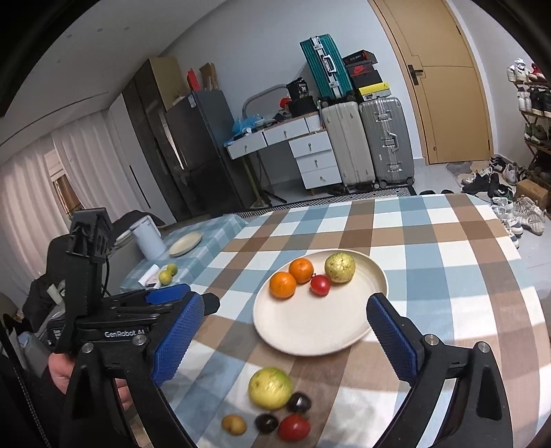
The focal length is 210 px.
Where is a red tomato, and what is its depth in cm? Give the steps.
Position in the image: (320, 283)
Endpoints: (310, 281), (330, 288)
Apparent span = √((330 - 310)² + (288 - 281)²) = 21 px
Physical span ≈ 3.1 cm
Depth = focal length · physical span / apparent span = 210 · 3.1 / 21 = 31.0 cm
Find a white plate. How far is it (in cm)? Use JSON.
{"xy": [305, 324], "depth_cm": 28.0}
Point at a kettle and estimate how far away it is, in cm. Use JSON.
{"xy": [144, 229], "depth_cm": 98.1}
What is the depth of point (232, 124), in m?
2.192
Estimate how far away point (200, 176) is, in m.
2.265
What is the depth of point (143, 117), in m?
2.089
